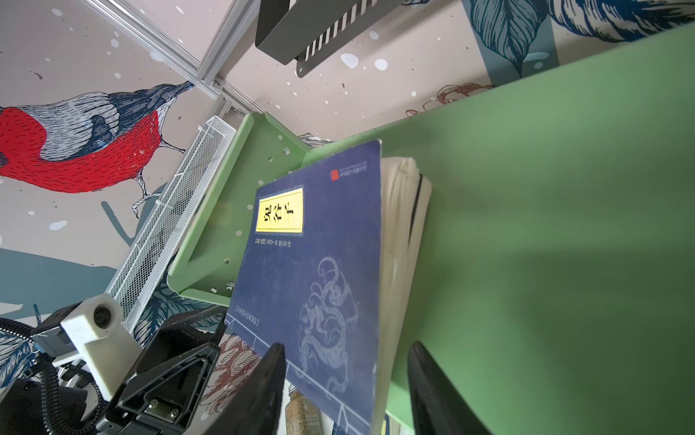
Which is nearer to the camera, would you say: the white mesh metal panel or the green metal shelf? green metal shelf
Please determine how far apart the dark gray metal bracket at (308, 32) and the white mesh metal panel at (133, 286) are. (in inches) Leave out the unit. 22.9
